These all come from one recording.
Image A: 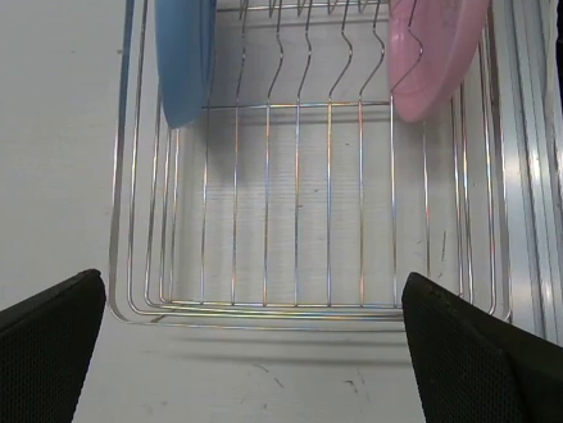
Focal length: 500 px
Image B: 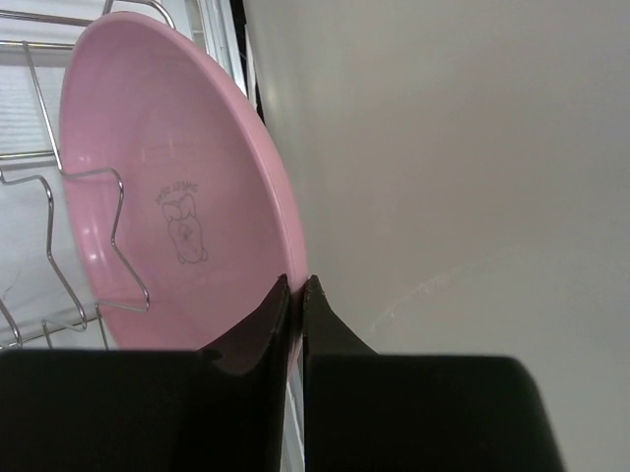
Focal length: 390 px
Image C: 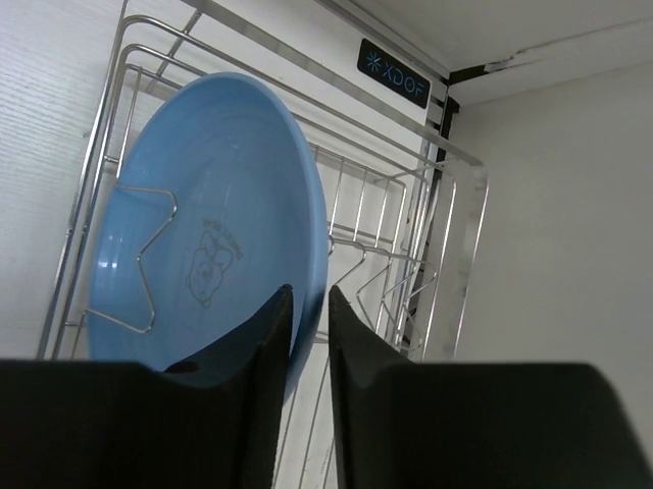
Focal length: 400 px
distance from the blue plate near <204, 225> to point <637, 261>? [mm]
about 381 mm
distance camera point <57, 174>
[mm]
about 255 mm
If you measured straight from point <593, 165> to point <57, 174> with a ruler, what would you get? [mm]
about 470 mm
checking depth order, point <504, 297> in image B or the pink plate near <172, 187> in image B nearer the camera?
the pink plate near <172, 187> in image B
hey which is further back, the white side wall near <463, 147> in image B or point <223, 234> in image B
the white side wall near <463, 147> in image B
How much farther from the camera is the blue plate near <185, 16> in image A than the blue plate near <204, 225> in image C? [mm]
146 mm
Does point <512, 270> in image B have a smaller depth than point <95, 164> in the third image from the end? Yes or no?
yes
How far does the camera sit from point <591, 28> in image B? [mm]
about 172 mm
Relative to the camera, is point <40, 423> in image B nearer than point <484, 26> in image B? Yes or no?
yes
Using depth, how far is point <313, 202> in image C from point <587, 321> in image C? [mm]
about 367 mm
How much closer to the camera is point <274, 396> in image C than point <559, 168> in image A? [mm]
414 mm
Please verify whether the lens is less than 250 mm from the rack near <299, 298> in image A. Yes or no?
no
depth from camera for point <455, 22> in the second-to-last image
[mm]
about 218 mm
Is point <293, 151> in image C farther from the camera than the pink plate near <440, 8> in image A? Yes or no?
no
